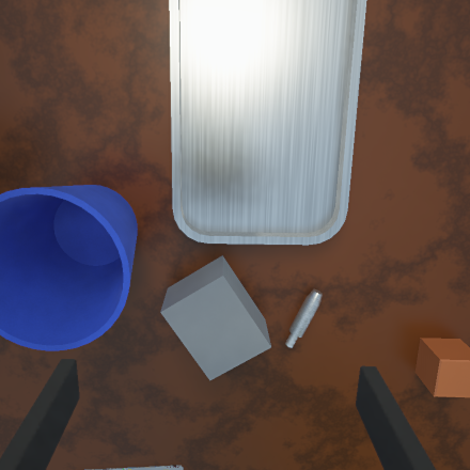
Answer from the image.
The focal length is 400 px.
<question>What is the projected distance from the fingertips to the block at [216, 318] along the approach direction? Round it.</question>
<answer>For the fingertips to be even with the block at [216, 318], the arm must advance 12 centimeters.</answer>
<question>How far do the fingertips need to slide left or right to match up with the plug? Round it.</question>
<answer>I need to move sideways to line up with the plug, and the move is 6 centimeters to the right.</answer>
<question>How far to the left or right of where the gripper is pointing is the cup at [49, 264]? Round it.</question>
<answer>The lateral shift required before the jaws line up with the cup at [49, 264] is 10 centimeters to the left.</answer>
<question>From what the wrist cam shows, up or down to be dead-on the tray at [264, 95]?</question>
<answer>For pointing at the tray, the required shift in the wrist image is up.</answer>
